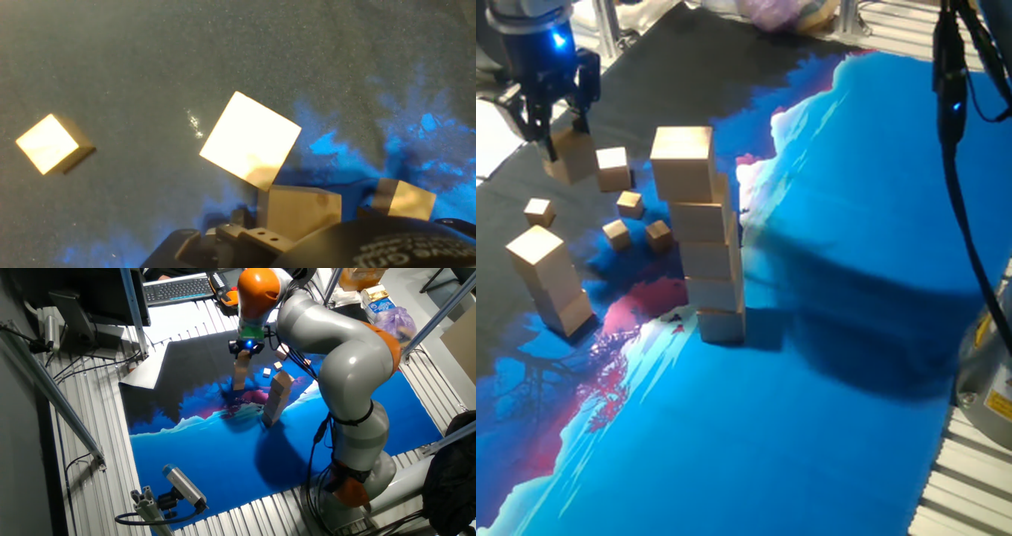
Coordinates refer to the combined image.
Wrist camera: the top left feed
Estimate the distance between the camera and the cube at (250,139).
1. 21.7 cm
2. 43.0 cm
1.
Estimate how far from the lens the spot at pixel (116,141) is.
1. 25.9 cm
2. 38.8 cm
3. 58.0 cm
1.
how far is it the spot at pixel (317,170) to the cube at (250,139)
1. 16.6 cm
2. 34.6 cm
3. 7.9 cm
3.
Kindly provide the distance between the spot at pixel (306,79) and the spot at pixel (2,216).
1. 54.3 cm
2. 25.5 cm
2.
What's the distance to the spot at pixel (280,28) from the camera position?
1. 17.1 cm
2. 27.4 cm
3. 43.9 cm
2.
Find the distance between the spot at pixel (424,100) and the camera.
1. 15.4 cm
2. 27.9 cm
2.
Estimate depth: the spot at pixel (306,79).
1. 27.3 cm
2. 14.0 cm
1.
